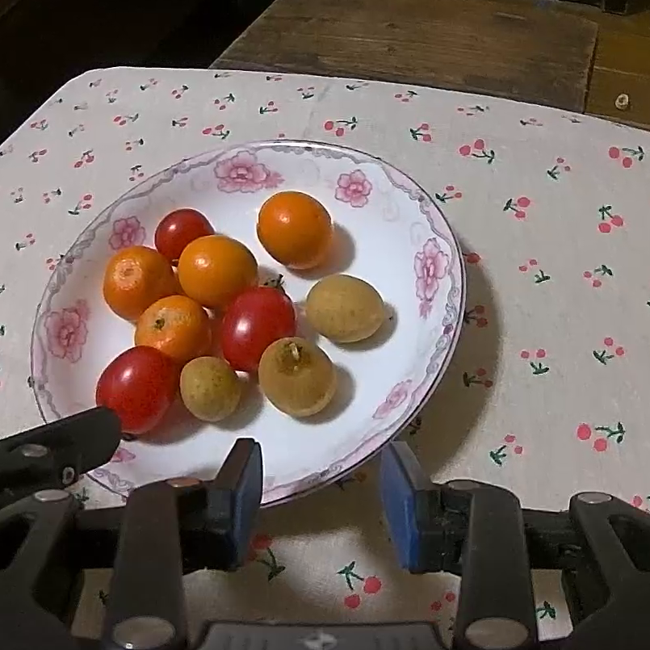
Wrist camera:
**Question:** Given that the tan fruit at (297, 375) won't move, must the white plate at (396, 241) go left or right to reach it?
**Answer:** left

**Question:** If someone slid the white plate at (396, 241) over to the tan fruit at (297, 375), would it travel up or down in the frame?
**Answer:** down

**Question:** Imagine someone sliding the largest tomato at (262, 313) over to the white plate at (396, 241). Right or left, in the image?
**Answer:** right

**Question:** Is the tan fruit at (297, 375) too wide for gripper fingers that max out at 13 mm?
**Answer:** Yep

